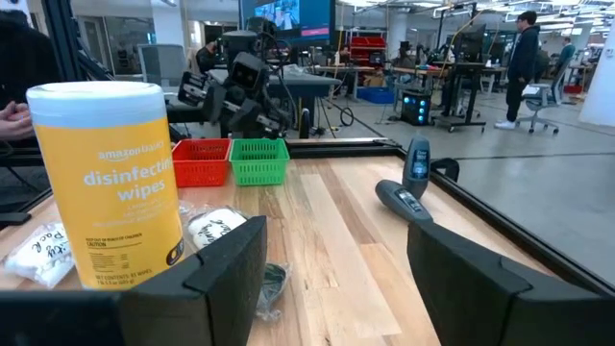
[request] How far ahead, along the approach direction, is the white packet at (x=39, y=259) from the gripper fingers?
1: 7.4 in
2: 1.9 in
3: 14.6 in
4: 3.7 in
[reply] 1
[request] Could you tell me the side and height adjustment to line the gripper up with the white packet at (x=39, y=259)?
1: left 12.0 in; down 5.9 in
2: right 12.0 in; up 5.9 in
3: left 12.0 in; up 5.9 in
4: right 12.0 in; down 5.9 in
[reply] 1
